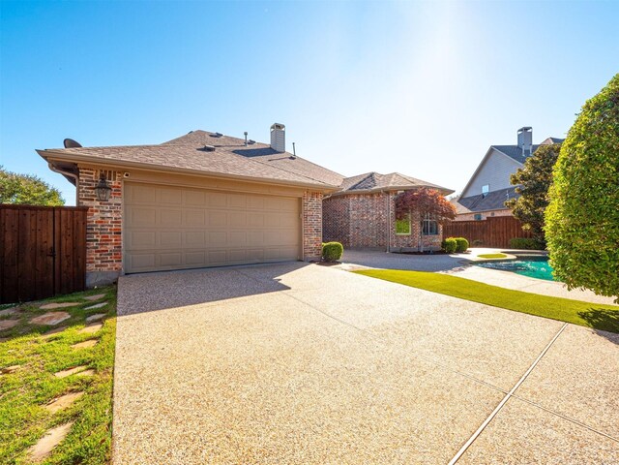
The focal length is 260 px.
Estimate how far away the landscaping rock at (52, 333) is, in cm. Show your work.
Opposite edges: (41, 338), (66, 327)
Actual size: about 33.1 cm
Size in the image = sqrt((66 - 41)^2 + (338 - 327)^2) = 27 px
Depth = focal length * actual size / size in the image = 260 * 33.1 / 27 = 318.7 cm
